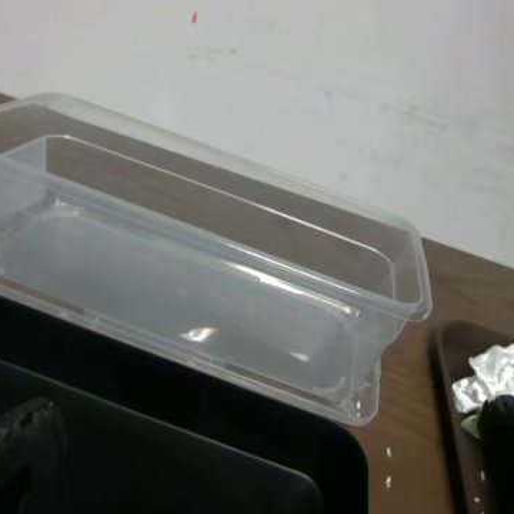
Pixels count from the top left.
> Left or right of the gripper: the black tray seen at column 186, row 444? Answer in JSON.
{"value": "left"}
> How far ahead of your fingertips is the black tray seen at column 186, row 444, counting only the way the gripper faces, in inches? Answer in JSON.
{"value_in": 4.9}
